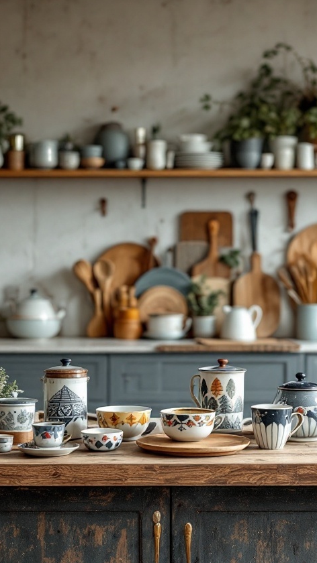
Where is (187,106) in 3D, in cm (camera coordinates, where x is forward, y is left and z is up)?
(491, -19, 112)

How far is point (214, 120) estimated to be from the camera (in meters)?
4.91

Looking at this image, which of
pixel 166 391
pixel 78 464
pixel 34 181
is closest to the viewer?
pixel 78 464

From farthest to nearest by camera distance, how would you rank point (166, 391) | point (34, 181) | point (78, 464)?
point (34, 181)
point (166, 391)
point (78, 464)

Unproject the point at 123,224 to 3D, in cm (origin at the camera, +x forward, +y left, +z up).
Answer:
(493, 22, 37)

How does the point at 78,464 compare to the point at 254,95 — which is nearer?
the point at 78,464

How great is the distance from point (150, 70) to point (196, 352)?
1893 mm

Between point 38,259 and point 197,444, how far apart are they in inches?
125

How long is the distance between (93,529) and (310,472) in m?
0.55

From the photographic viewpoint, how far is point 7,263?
4935mm

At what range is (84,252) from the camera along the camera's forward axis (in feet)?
16.2

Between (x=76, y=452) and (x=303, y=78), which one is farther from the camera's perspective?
(x=303, y=78)

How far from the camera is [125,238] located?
4932 millimetres

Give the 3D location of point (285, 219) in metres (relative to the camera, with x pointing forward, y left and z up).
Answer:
(4.91, -0.81, 0.40)

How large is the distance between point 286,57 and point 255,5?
1.23 feet

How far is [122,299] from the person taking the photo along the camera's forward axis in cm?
474

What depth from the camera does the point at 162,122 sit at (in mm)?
4911

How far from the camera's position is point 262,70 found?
16.0 feet

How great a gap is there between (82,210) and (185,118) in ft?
2.88

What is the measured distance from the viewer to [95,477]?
5.82 ft

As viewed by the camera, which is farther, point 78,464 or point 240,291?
point 240,291

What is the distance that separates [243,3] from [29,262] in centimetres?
213

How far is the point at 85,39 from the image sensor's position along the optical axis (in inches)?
193
